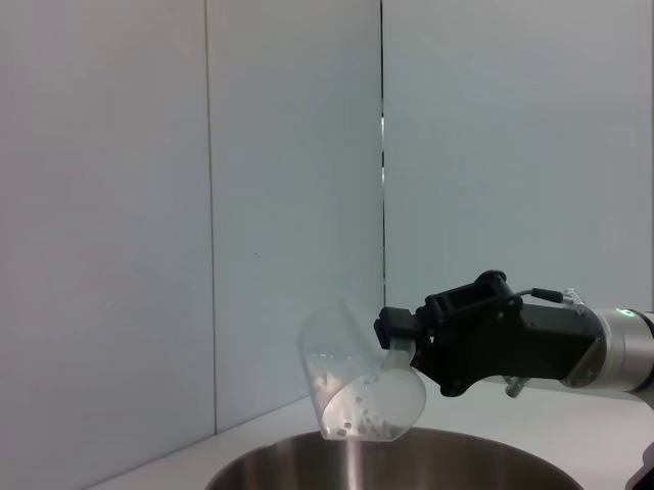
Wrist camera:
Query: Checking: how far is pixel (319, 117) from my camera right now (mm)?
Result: ~905 mm
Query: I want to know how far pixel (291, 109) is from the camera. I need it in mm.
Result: ~849 mm
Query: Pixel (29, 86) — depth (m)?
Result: ~0.540 m
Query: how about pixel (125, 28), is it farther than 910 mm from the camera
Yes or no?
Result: No
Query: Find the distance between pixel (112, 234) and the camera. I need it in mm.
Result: ~613 mm
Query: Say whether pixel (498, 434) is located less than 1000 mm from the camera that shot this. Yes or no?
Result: Yes
